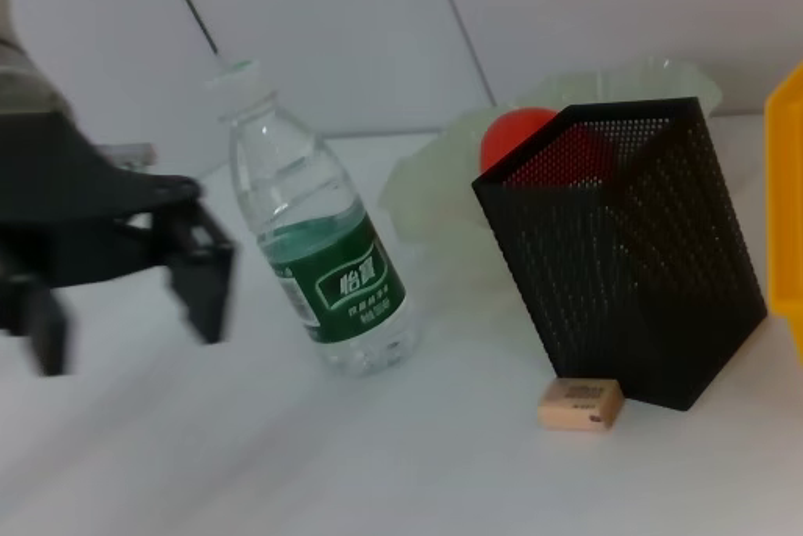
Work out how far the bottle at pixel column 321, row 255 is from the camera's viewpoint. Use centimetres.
48.5
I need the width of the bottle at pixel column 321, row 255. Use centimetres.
5.9
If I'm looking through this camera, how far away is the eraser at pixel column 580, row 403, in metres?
0.403
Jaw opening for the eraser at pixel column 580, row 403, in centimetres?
2.3
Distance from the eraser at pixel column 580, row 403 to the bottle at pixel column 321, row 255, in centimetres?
15.9
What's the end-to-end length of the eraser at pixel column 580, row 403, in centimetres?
3.5
